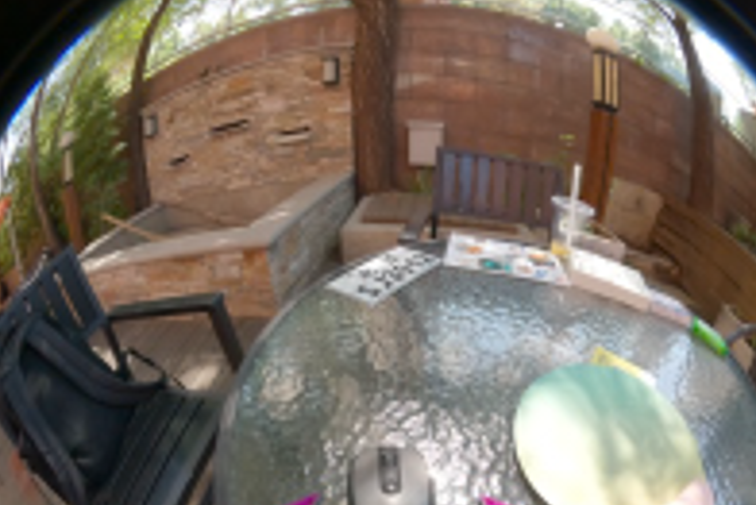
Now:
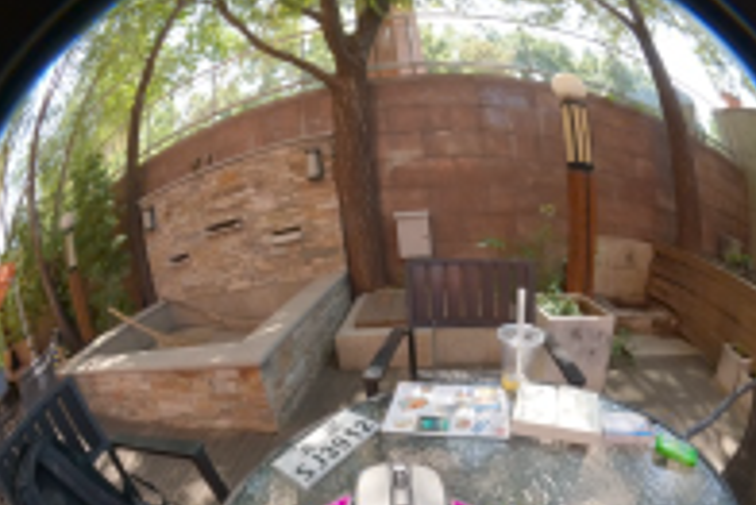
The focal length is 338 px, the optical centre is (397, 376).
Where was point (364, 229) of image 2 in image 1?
[376, 133]
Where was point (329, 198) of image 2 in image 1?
[343, 102]
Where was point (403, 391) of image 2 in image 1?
[457, 239]
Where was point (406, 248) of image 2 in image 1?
[416, 156]
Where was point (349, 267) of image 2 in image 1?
[356, 169]
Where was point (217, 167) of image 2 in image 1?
[226, 74]
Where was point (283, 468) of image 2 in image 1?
[342, 288]
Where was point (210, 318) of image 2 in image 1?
[205, 217]
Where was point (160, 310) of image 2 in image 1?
[154, 213]
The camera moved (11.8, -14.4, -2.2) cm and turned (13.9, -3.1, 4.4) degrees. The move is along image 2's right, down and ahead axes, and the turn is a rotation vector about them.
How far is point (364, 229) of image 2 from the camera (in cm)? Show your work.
In image 1: (376, 133)
Lens distortion: too large to triangulate
Depth by eye ≈ 290.6 cm
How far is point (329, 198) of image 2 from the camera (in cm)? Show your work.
In image 1: (343, 102)
Lens distortion: too large to triangulate
Depth by eye ≈ 282.1 cm
